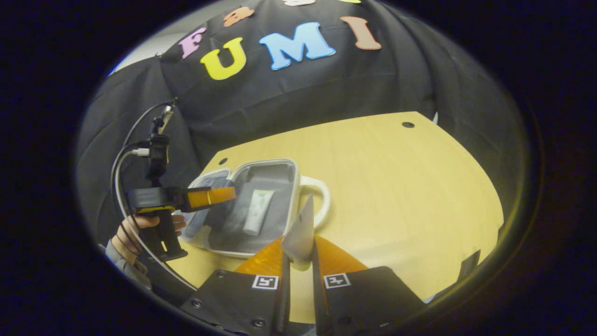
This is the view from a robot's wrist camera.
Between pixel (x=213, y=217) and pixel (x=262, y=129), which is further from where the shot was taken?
Pixel (x=262, y=129)

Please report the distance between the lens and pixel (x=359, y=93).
Around 62.1 cm

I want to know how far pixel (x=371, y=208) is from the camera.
Around 28.2 cm

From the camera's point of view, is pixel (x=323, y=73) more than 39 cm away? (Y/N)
Y

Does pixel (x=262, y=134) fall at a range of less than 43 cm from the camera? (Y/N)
N

